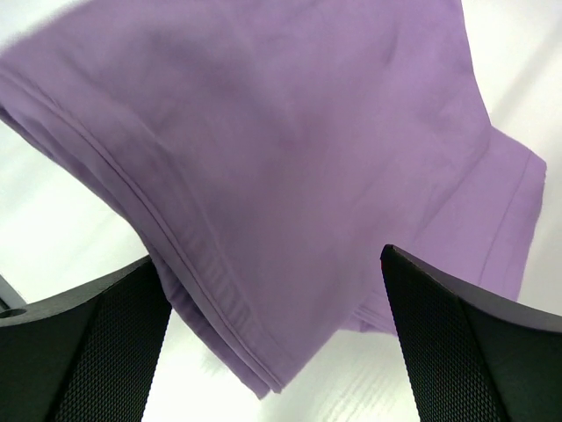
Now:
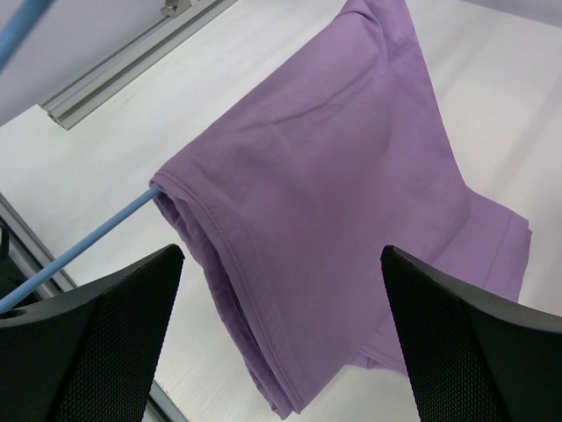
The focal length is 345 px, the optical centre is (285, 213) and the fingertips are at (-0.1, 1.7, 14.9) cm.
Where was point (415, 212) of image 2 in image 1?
[424, 143]
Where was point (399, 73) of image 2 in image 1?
out of view
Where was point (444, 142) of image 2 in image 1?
[464, 52]
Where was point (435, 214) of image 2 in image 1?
[449, 146]
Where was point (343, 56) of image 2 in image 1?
out of view
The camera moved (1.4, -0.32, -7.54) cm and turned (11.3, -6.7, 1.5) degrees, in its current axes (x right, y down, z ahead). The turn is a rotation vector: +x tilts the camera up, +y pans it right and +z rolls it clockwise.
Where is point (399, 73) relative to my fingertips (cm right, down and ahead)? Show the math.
Same point in image 1: out of view, so can't triangulate
Estimated depth ≈ 28.3 cm
Right of the camera ≈ 9.5 cm
Down from the camera ≈ -11.6 cm
From the fingertips = (right, down, depth) - fingertips = (9.5, -11.6, 28.3) - (-0.1, 1.7, 14.9) = (9.6, -13.3, 13.4) cm
Between the fingers? no
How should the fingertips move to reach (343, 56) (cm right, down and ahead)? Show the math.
Same point in image 1: out of view, so can't triangulate
Estimated depth ≈ 23.9 cm
Right of the camera = (x - centre x) * depth / focal length = (343 - 285) * 23.9 / 345 = 4.0 cm
Down from the camera = (y - centre y) * depth / focal length = (56 - 213) * 23.9 / 345 = -10.9 cm
From the fingertips = (right, down, depth) - fingertips = (4.0, -10.9, 23.9) - (-0.1, 1.7, 14.9) = (4.1, -12.6, 9.0) cm
Between the fingers? no
